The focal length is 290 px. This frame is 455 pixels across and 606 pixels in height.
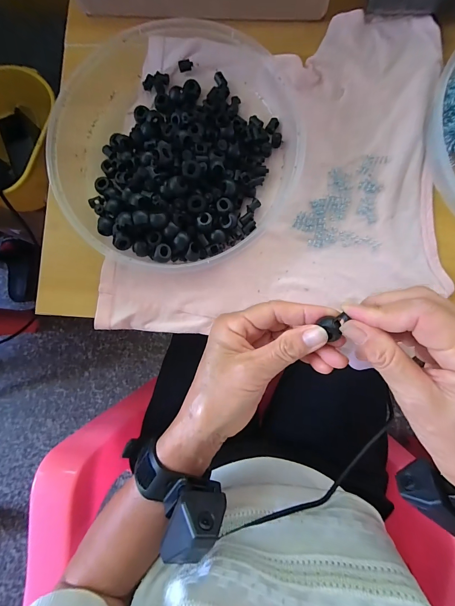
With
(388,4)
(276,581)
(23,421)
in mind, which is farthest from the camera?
(23,421)

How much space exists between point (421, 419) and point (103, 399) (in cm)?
83.2

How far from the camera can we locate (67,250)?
328 mm

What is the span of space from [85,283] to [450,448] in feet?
1.21

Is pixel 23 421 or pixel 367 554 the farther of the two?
pixel 23 421

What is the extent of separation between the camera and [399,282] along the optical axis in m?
0.27

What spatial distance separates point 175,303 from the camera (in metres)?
0.29

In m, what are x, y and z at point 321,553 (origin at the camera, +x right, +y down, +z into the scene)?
(0.079, 0.210, 0.246)

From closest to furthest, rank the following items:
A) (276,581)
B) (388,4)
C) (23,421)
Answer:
(276,581) → (388,4) → (23,421)

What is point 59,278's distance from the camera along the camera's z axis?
0.33 metres

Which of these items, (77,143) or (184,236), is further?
(77,143)

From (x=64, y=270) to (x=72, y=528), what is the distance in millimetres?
280

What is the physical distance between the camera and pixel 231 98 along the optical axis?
286 mm

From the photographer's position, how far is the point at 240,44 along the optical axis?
0.26 meters

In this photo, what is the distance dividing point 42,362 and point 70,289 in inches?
25.50

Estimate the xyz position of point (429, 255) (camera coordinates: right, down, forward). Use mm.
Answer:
(194, -46, 271)

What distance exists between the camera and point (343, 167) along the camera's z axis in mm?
280

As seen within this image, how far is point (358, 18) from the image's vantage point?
0.917ft

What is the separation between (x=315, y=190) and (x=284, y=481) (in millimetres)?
318

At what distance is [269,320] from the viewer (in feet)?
0.70

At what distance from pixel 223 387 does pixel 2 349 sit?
911mm

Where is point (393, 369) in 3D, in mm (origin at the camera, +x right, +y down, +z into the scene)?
(100, 40, 172)

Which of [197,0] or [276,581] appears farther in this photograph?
[197,0]
